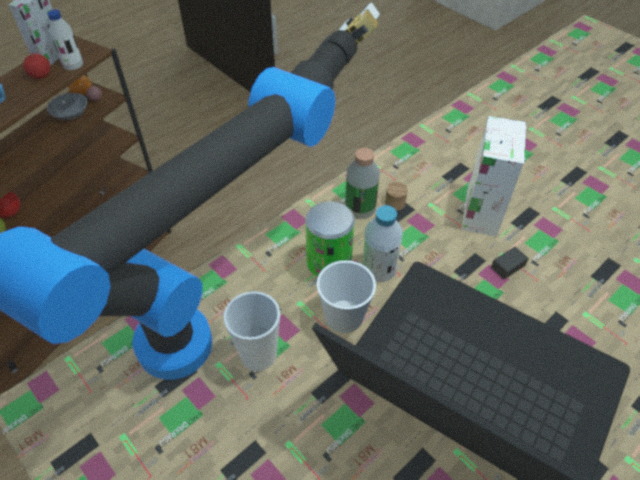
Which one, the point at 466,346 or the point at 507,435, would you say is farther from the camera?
the point at 466,346

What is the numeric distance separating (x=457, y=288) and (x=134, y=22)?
2810 millimetres

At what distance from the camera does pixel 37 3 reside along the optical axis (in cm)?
142.0

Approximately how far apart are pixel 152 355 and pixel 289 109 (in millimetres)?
383

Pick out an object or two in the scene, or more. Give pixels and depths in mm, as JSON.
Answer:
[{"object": "bottle", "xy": [362, 184], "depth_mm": 933}, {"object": "cup", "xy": [254, 322], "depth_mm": 812}]

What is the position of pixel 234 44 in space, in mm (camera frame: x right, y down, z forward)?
(-382, -874, 2571)

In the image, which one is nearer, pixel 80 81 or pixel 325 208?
pixel 325 208

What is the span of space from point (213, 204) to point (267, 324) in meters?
1.498

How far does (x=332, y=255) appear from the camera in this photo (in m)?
0.863

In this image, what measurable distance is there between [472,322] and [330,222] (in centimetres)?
25.7

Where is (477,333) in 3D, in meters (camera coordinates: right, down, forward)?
(0.230, 0.137, 0.840)

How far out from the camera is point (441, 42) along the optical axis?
297.5cm

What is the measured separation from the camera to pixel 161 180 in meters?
0.622

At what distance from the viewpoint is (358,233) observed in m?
0.977

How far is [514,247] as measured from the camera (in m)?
0.929

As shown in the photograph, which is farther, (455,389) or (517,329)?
(517,329)

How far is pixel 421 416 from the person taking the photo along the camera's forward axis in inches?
28.73

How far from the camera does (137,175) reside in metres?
1.899
